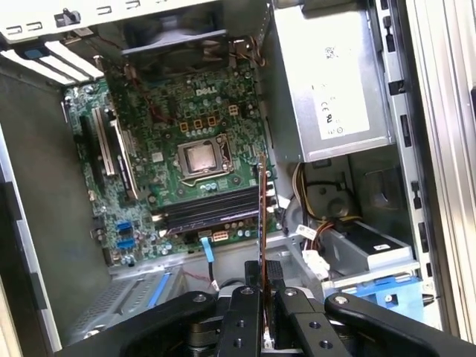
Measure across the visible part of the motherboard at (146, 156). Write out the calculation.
Physical size: about 24.6 cm
Endpoints: (82, 170), (265, 133)
Apparent size = sqrt((265 - 82)^2 + (170 - 133)^2) = 187 px
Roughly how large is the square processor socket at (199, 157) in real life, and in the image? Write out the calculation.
Physical size: about 6.7 cm
Endpoints: (179, 161), (229, 152)
Apparent size = sqrt((229 - 179)^2 + (161 - 152)^2) = 51 px
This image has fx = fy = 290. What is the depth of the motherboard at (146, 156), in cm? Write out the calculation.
Depth = focal length * physical size / apparent size = 290 * 24.6 / 187 = 38.1 cm
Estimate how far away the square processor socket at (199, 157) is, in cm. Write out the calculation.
Depth = focal length * physical size / apparent size = 290 * 6.7 / 51 = 38.1 cm
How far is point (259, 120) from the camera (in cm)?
38.8
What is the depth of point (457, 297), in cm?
24.5
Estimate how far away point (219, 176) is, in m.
0.39
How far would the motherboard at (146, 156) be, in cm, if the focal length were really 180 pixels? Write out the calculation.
Depth = focal length * physical size / apparent size = 180 * 24.6 / 187 = 23.7 cm
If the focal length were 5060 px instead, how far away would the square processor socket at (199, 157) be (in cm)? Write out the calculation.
Depth = focal length * physical size / apparent size = 5060 * 6.7 / 51 = 664.7 cm
